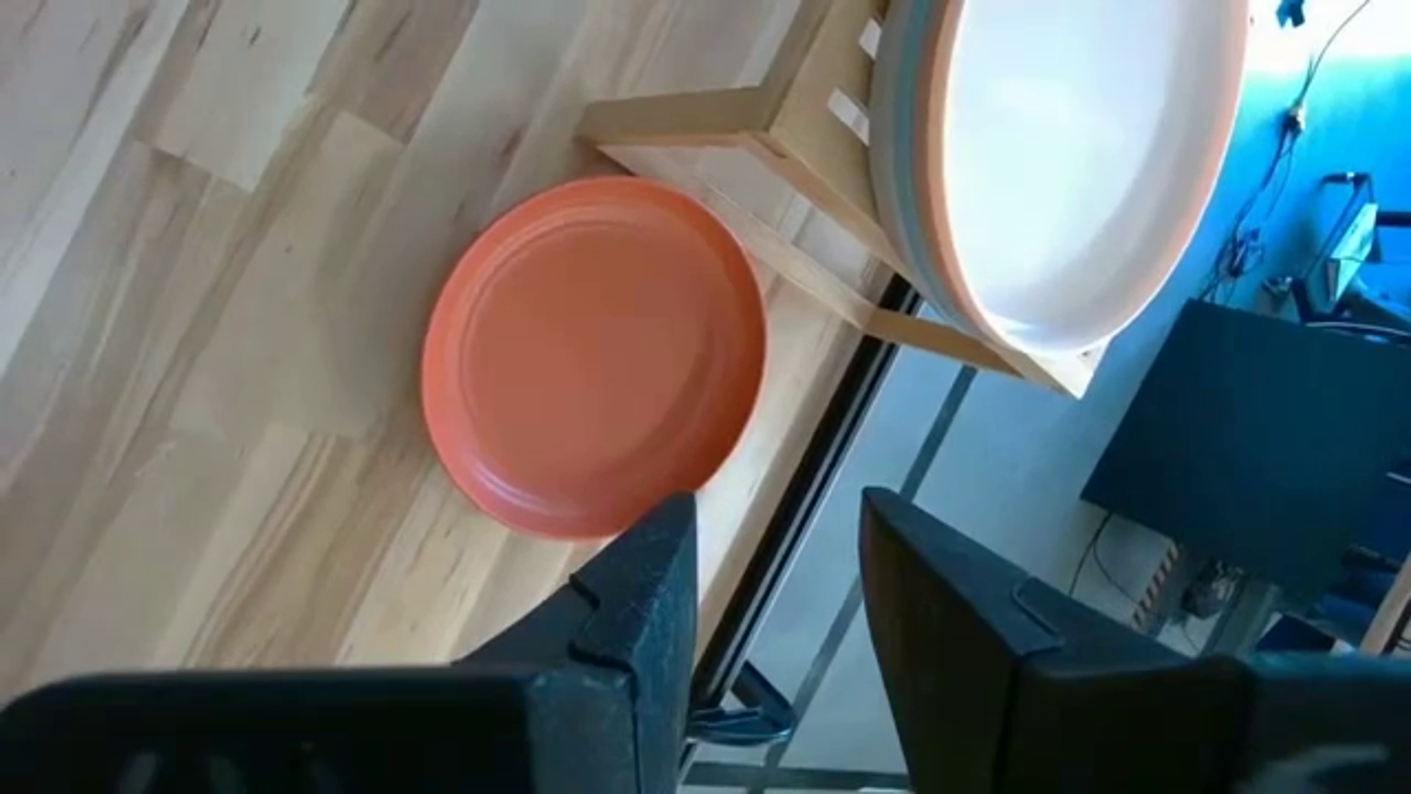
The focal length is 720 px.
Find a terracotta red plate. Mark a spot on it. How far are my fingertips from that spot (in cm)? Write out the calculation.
Where the fingertips would meet: at (787, 519), depth ≈ 10.9 cm
Terracotta red plate: at (596, 353), depth ≈ 39.6 cm
Ahead = object depth - fingertip depth = 39.6 - 10.9 = 28.7 cm
Right of the fingertips ≈ -7.8 cm
Down from the fingertips ≈ -4.3 cm
Total distance = √(ahead² + right² + down²) = √(28.7² + (-7.8)² + (-4.3)²) = 30.1 cm
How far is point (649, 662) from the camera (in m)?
0.061
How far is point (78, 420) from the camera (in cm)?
28.5
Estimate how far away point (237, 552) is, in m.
0.332
